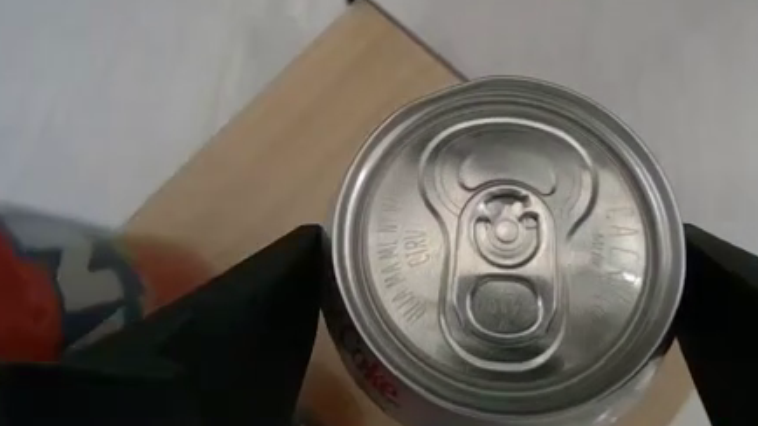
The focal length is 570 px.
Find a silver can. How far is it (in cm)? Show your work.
Pixel: (507, 234)
Opposite edges: (333, 253), (681, 279)
Apparent size = √((681 - 333)² + (279 - 253)²) = 349 px
Real size ≈ 5.5 cm
Distance = focal length × real size / apparent size = 570 × 5.5 / 349 = 9.0 cm
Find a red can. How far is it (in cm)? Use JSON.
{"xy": [2, 283], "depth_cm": 9.6}
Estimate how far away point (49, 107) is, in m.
0.263
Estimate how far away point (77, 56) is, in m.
0.270
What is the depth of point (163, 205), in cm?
20.4
